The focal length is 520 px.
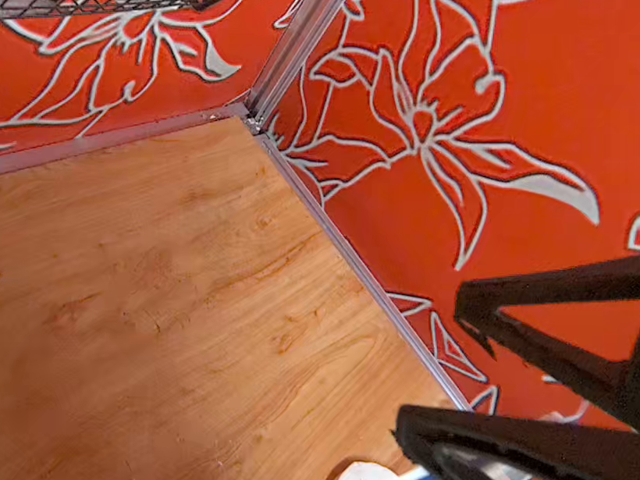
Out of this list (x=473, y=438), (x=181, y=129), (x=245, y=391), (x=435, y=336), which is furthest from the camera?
(x=435, y=336)

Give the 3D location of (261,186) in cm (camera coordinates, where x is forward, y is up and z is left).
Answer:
(69.3, 6.6, 8.1)

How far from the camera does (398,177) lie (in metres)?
0.737

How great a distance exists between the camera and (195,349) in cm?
50.0

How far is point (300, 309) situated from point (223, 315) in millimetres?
105

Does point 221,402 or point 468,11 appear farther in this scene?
point 468,11

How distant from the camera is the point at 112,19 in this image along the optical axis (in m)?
0.485

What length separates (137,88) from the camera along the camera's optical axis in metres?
0.589

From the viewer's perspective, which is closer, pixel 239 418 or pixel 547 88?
pixel 239 418

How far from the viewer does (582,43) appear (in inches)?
23.04

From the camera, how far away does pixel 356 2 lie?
0.699m

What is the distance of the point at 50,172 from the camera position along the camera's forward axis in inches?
19.96

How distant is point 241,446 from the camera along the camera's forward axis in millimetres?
473

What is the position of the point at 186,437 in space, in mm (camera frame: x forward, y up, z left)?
(447, -164, 120)

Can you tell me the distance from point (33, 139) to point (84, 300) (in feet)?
0.606

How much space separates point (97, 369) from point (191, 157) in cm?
29.6

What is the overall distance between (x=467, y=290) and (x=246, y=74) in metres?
0.587

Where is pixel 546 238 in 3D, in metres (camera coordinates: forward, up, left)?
(0.656, 0.000, -0.253)

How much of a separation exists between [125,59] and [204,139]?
159mm

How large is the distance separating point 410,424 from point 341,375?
41.8cm

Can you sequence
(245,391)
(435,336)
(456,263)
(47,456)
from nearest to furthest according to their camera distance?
(47,456), (245,391), (456,263), (435,336)

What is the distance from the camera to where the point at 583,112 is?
1.974ft
